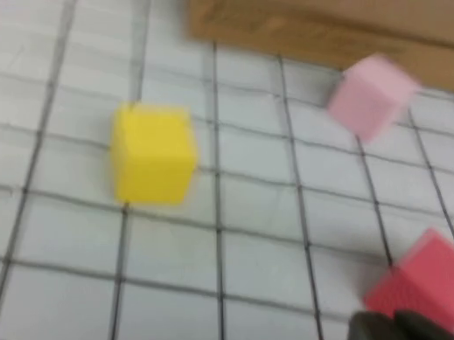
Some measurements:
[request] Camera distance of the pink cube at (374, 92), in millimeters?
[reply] Looks like 327 millimeters.
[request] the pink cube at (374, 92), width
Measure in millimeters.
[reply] I'd put it at 41 millimeters.
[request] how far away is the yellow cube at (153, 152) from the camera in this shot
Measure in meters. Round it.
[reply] It's roughly 0.24 meters from the lens.
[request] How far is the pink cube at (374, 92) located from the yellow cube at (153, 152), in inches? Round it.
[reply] Close to 7 inches.
